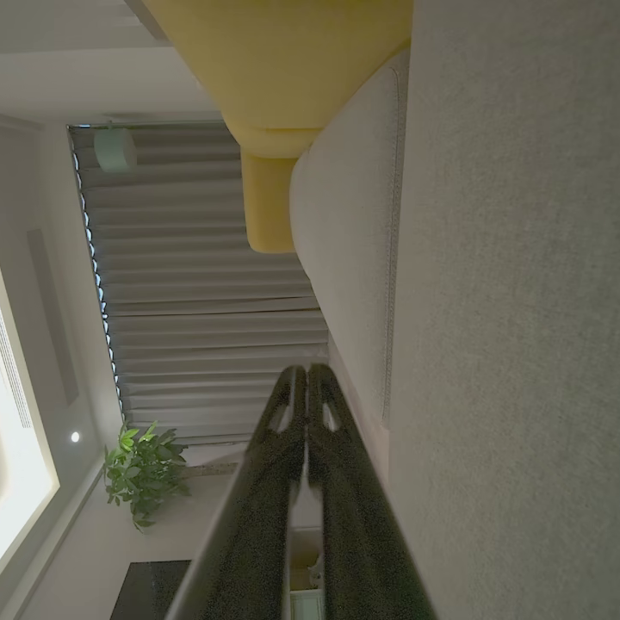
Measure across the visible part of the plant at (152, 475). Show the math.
True size ≈ 55.3 cm
Opposite edges: (108, 479), (180, 474)
Apparent size = √((180 − 108)² + (479 − 474)²) = 72 px
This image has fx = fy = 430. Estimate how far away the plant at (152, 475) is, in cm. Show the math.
Distance = focal length × true size ÷ apparent size = 430 × 55.3 ÷ 72 = 330.3 cm
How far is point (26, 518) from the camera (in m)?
3.010
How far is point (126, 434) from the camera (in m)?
3.557
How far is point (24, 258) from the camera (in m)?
3.123
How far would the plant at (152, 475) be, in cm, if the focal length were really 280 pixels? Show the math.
Distance = focal length × true size ÷ apparent size = 280 × 55.3 ÷ 72 = 215.1 cm
